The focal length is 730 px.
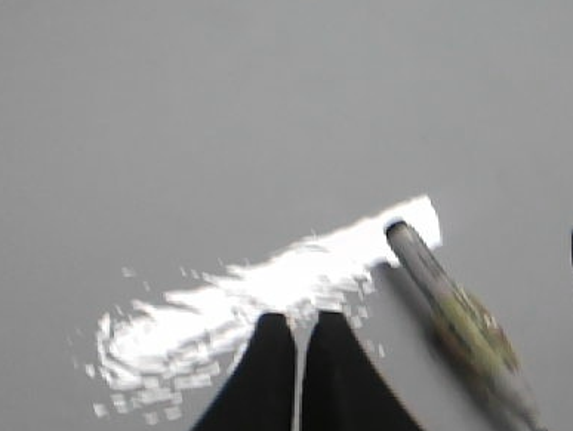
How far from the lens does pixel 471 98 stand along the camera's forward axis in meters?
0.463

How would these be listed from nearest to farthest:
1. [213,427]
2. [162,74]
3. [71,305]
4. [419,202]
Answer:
1. [213,427]
2. [71,305]
3. [419,202]
4. [162,74]

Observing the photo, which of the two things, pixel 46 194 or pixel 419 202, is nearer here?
pixel 46 194

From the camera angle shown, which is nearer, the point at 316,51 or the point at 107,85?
the point at 107,85

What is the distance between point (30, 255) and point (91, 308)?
0.043m

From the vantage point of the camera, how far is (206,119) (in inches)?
16.87

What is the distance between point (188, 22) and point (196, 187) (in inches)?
5.33

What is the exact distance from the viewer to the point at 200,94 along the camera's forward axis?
439mm

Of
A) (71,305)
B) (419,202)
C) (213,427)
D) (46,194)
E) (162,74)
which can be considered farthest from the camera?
(162,74)

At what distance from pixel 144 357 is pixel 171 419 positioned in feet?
0.103

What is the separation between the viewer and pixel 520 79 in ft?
1.570

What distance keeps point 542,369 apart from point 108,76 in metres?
0.292

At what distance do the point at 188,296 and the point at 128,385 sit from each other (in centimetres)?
5.0

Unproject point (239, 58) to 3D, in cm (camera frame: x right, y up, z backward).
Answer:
(-3.0, 10.0, -46.0)

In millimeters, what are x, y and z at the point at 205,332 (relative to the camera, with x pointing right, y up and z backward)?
(-39, -55, -353)

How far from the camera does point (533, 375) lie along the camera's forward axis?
35.8 centimetres

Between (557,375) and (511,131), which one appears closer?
(557,375)

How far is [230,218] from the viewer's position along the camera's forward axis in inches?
15.40

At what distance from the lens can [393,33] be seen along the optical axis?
49.0 cm

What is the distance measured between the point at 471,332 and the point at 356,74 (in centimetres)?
19.4

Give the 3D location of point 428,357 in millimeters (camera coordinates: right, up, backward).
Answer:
(69, -68, -358)

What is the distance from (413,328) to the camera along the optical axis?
1.201 ft

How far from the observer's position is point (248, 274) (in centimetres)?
37.3
